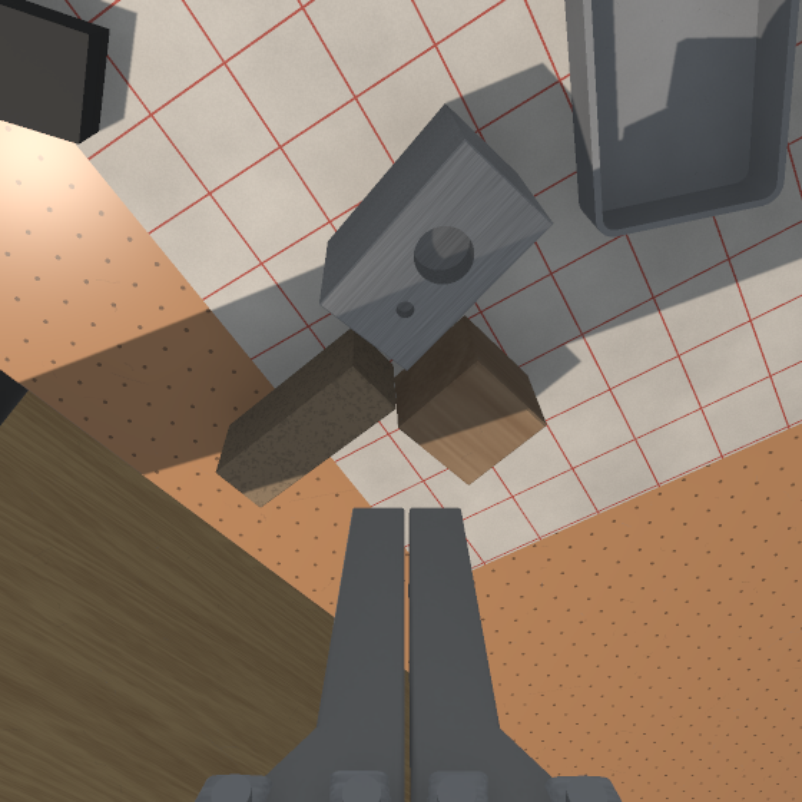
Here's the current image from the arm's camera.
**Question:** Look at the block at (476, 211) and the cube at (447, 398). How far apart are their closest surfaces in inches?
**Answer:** 1.0 in.

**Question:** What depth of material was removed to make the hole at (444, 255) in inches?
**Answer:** 0.5 in.

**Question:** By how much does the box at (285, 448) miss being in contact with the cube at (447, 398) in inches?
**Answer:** 0.2 in.

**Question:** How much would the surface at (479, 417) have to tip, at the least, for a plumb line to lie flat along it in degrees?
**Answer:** 90 deg.

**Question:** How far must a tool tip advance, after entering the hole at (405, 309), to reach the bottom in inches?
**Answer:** 0.2 in.

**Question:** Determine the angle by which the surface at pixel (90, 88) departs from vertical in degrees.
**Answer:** 1 deg.

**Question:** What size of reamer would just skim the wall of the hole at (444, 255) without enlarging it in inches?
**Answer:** 0.8 in.

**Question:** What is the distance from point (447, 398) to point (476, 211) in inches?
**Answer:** 3.2 in.

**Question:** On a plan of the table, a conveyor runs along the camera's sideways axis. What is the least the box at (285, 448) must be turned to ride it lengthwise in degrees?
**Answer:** 40 deg.

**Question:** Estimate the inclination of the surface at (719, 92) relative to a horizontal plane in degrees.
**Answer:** 0 deg.

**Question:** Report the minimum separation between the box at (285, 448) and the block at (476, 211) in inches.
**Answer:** 0.8 in.

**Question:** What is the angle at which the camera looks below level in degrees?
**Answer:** 58 deg.

